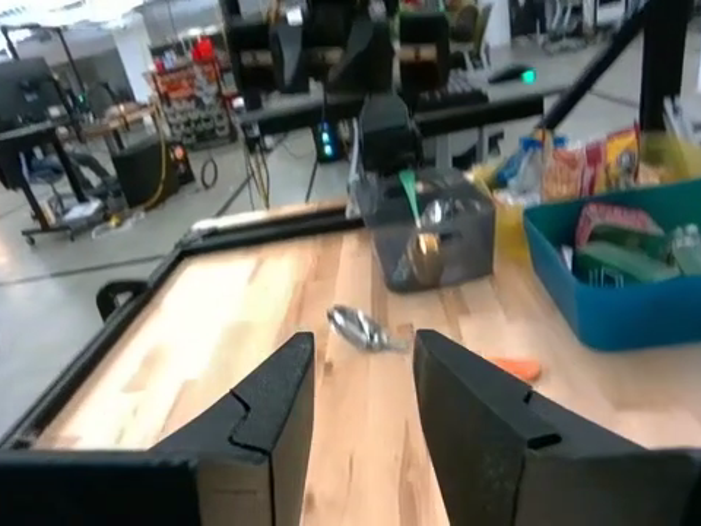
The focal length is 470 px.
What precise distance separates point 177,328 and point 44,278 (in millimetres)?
3628

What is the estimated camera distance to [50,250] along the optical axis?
4.107m

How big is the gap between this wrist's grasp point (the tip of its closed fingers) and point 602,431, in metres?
0.055

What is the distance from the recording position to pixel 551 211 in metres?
0.517

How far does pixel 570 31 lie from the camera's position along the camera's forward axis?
180.13 inches

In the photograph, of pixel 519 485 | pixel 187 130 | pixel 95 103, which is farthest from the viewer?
pixel 187 130

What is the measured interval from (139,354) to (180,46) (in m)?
5.280

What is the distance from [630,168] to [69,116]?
4594mm

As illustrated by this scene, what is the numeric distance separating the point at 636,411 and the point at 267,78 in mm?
393

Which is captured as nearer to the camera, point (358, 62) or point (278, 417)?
point (278, 417)

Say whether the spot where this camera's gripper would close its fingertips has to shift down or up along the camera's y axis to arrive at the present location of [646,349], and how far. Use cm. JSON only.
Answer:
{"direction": "down", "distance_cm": 4.9}

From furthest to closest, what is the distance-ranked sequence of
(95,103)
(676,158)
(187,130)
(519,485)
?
(187,130) → (95,103) → (676,158) → (519,485)

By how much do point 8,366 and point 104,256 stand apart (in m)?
1.381

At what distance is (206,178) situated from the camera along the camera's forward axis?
5.053m

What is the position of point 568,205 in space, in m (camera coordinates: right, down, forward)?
(0.230, -0.061, 0.513)

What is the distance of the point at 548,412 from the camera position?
69 mm

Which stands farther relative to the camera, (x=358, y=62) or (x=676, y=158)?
(x=676, y=158)

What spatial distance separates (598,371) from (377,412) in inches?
6.90

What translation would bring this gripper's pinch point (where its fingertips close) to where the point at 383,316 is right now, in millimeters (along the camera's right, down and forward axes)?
(31, 37, 400)

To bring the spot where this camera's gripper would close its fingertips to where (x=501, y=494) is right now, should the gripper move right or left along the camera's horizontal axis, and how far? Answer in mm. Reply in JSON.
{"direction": "right", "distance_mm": 18}

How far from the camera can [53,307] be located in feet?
9.808

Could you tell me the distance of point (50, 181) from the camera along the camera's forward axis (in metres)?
4.225

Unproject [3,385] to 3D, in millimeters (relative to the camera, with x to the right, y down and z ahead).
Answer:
(-1762, 619, 2269)

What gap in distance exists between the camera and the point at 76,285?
324.2cm

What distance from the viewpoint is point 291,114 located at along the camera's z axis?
1167 millimetres

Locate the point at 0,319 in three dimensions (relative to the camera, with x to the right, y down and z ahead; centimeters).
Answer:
(-233.7, 37.5, 298.9)

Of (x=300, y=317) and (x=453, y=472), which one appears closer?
(x=453, y=472)
